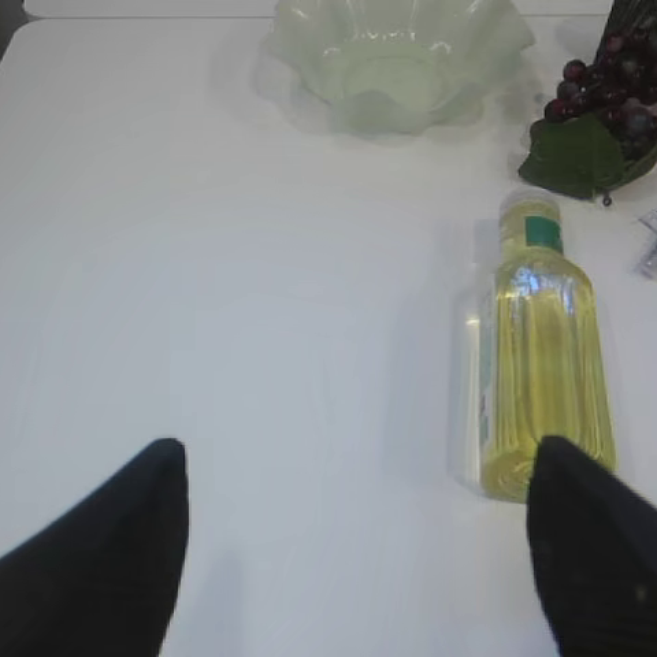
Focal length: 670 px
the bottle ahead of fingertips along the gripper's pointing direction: 23.2 cm
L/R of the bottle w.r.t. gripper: Right
